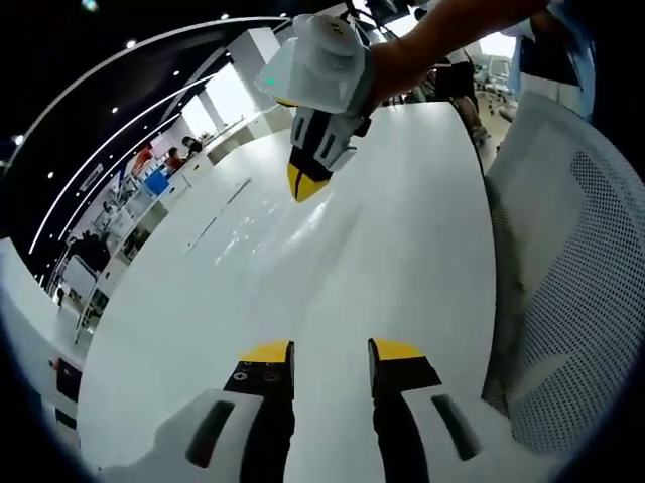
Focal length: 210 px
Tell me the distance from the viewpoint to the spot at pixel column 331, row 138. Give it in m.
Approximately 0.186 m

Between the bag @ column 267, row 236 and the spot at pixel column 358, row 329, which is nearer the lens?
The spot at pixel column 358, row 329

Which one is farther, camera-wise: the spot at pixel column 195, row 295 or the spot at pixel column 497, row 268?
The spot at pixel column 195, row 295

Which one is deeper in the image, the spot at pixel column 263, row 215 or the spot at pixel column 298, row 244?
The spot at pixel column 263, row 215

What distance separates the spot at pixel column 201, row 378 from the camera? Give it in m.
Approximately 0.201 m

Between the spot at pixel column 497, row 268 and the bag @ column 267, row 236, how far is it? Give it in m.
Approximately 0.336 m

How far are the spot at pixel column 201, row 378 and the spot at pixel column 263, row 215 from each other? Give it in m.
Approximately 0.309 m

